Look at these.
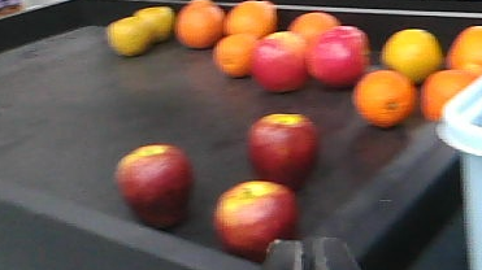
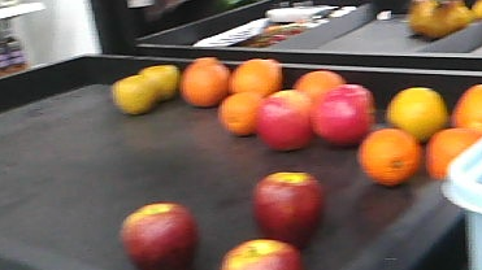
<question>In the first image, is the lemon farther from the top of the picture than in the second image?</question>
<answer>no</answer>
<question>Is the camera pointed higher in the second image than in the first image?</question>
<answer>yes</answer>
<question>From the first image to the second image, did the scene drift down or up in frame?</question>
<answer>down</answer>
